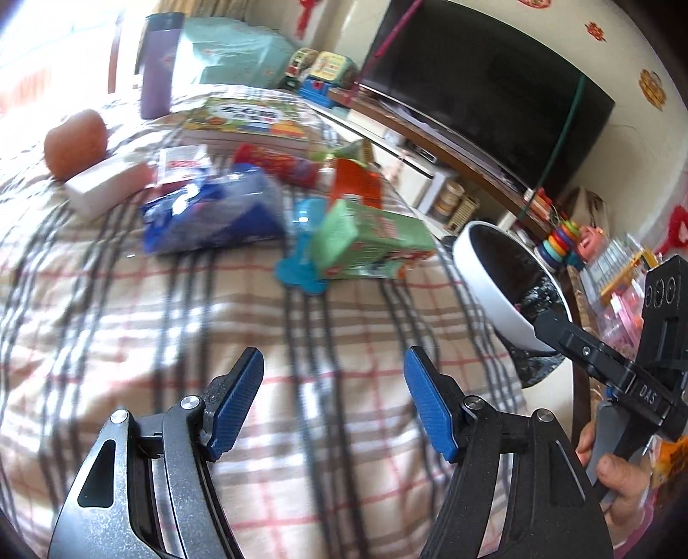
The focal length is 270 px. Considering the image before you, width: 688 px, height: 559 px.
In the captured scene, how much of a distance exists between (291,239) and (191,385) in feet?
0.432

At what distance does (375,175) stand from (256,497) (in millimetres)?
241

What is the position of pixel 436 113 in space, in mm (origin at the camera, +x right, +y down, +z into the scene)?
(525, -842, 1052)

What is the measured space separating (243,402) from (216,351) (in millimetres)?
57

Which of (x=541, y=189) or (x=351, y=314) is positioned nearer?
(x=351, y=314)

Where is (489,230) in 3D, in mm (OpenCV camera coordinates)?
(228, -75, 329)

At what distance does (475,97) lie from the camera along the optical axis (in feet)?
2.884

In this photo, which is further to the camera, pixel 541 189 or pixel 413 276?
pixel 541 189

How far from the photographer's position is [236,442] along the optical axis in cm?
10.9

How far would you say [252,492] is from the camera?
0.093 m

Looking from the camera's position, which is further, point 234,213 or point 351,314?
point 351,314

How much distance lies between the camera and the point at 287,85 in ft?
4.487

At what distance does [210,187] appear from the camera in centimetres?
15.2

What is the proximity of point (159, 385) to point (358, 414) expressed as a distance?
0.111 m

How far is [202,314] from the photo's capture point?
141mm

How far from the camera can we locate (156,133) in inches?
10.19

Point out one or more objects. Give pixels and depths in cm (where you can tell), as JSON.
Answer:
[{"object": "television", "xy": [486, 82], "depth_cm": 79.7}, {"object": "plaid tablecloth", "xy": [301, 344], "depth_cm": 15.7}, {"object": "white-rimmed trash bin", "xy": [503, 288]}, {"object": "green carton", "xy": [370, 241], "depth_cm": 15.7}]

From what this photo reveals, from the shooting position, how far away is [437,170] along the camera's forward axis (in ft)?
3.481
